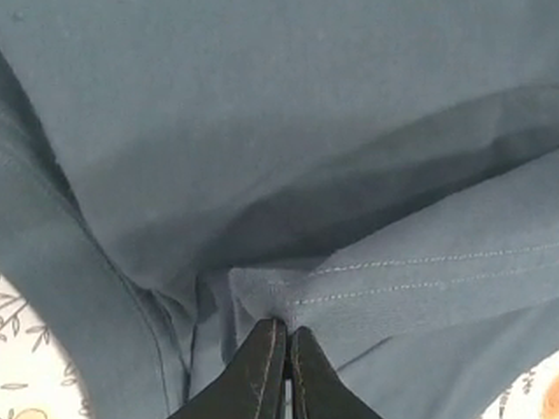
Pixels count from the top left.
i need the depth for pixel 311,39
A rough figure will do. Answer: 218 millimeters
i need the depth for pixel 21,69
A rough figure will do. Answer: 165 millimeters
i need the depth for pixel 190,209
A rough figure will do. Answer: 209 millimeters
